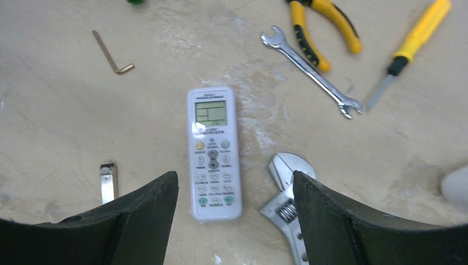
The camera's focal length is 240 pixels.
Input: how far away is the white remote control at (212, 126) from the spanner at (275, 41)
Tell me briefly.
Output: approx 11.8cm
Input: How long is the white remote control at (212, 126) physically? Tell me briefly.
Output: Around 12.9cm, longest side.
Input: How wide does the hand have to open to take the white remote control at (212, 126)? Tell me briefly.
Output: Roughly 4.8cm.
